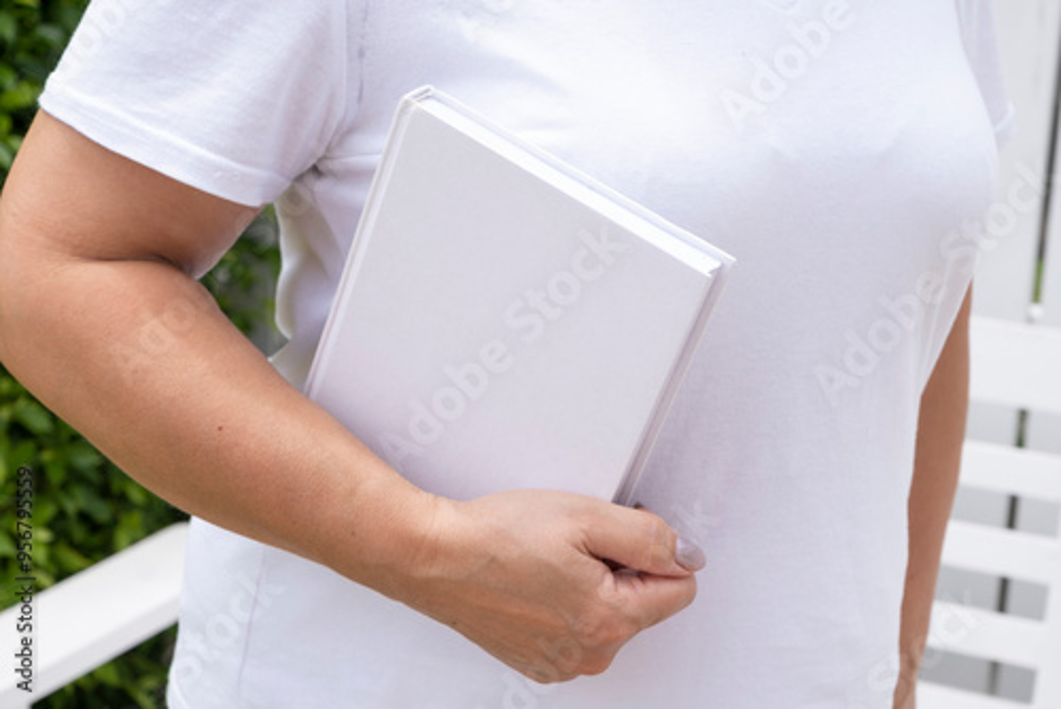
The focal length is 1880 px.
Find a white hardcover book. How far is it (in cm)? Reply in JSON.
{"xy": [506, 317], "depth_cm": 80.7}
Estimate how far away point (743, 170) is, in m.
0.803
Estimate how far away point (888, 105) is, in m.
0.849
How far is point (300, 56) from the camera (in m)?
0.779
